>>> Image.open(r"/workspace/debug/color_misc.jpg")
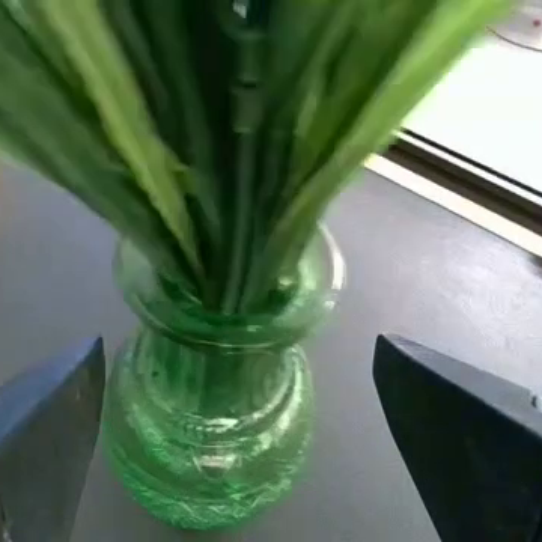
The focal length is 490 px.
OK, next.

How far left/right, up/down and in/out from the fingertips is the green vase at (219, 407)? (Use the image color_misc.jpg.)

Left: 0.007 metres; down: 0.024 metres; forward: 0.015 metres.

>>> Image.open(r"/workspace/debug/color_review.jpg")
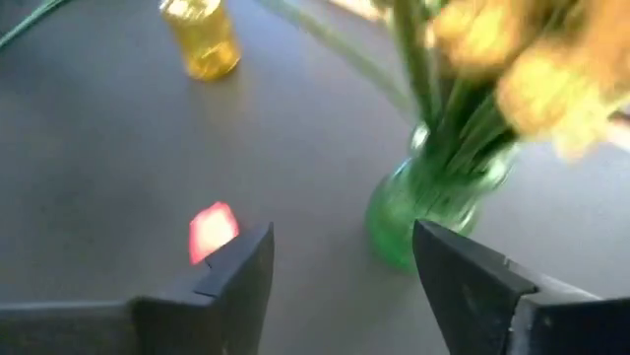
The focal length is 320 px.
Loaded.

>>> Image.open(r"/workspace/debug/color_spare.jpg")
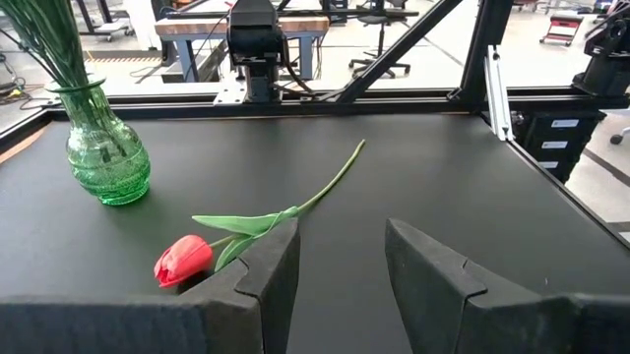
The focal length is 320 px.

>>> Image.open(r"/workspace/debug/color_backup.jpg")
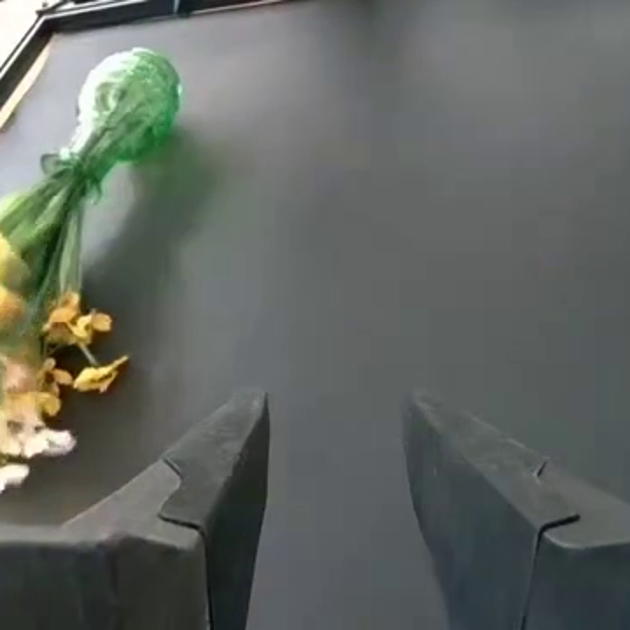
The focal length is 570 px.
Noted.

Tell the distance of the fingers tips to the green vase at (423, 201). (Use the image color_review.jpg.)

0.093 metres.

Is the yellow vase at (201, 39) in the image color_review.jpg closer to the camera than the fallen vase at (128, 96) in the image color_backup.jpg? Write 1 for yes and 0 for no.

1

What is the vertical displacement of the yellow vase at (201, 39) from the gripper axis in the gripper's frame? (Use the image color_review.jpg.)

Up: 0.072 metres.

